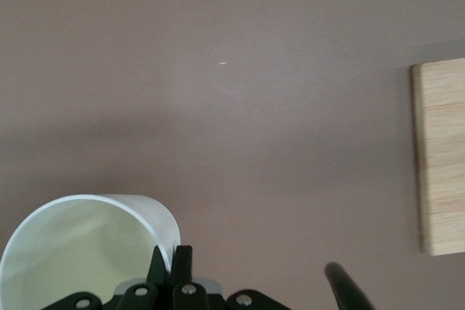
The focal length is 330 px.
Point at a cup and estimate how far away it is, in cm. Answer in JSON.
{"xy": [82, 243], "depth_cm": 19.1}
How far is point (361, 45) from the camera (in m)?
0.392
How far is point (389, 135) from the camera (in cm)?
40.5
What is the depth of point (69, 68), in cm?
38.2
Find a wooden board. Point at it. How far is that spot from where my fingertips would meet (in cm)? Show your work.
Where the fingertips would meet: at (172, 263), depth ≈ 16.4 cm
Wooden board: at (439, 81), depth ≈ 39.0 cm
Ahead = object depth - fingertip depth = 39.0 - 16.4 = 22.6 cm
Right of the fingertips ≈ 30.1 cm
Down from the fingertips ≈ -13.2 cm
Distance = √(ahead² + right² + down²) = √(22.6² + 30.1² + (-13.2)²) = 39.9 cm
